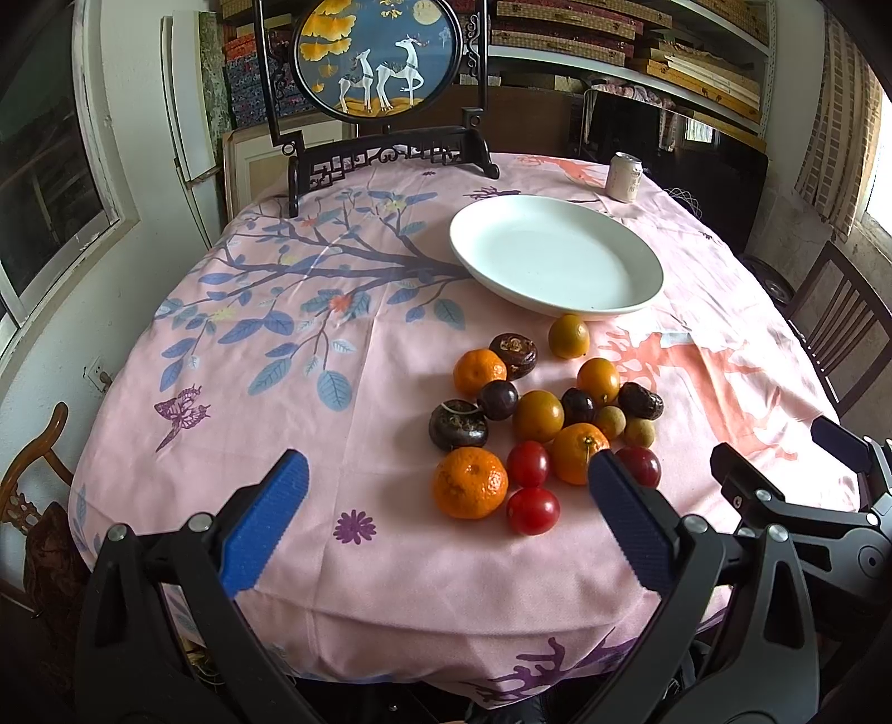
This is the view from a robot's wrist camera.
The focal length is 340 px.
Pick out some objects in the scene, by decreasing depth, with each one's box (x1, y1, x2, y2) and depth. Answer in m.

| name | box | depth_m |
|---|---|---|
| beverage can | [605, 152, 643, 203] | 0.506 |
| white oval plate | [450, 195, 664, 320] | 0.388 |
| yellow-orange round fruit | [548, 314, 590, 359] | 0.271 |
| black round fruit | [489, 333, 537, 381] | 0.268 |
| yellow-orange round fruit | [453, 349, 507, 400] | 0.246 |
| yellow-orange round fruit | [576, 358, 620, 407] | 0.239 |
| black round fruit | [561, 387, 595, 427] | 0.229 |
| black round fruit | [429, 399, 488, 452] | 0.221 |
| yellow-orange round fruit | [512, 390, 564, 443] | 0.220 |
| black round fruit | [478, 380, 519, 421] | 0.218 |
| red cherry tomato | [506, 441, 551, 488] | 0.201 |
| yellow-orange round fruit | [551, 423, 609, 486] | 0.199 |
| red cherry tomato | [615, 447, 662, 488] | 0.188 |
| yellow-orange round fruit | [432, 447, 508, 520] | 0.184 |
| red cherry tomato | [507, 487, 560, 536] | 0.177 |

